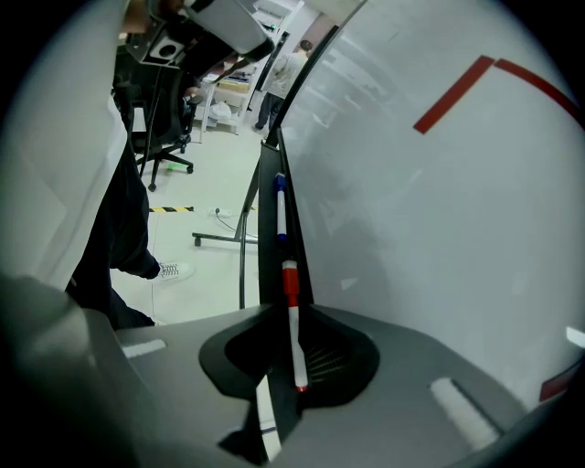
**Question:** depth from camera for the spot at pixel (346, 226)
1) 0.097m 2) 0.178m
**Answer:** 1) 0.097m

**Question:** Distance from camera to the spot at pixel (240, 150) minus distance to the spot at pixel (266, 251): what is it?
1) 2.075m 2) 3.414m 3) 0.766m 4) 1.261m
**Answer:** 4) 1.261m

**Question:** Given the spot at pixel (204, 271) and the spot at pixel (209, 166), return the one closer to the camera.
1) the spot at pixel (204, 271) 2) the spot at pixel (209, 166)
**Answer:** 1) the spot at pixel (204, 271)

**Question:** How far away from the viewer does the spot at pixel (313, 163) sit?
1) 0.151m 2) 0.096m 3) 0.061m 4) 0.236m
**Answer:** 1) 0.151m

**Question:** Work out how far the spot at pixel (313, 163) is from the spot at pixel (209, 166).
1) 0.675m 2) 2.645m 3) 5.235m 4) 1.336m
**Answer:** 4) 1.336m

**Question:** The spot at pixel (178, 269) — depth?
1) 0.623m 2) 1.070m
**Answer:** 1) 0.623m

